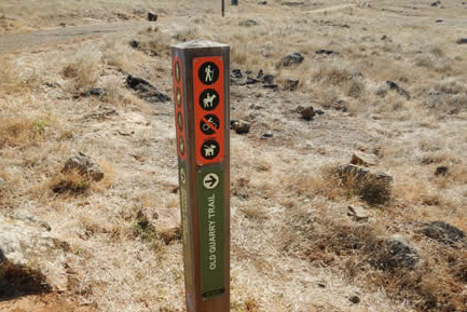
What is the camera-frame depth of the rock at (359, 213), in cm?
475.4
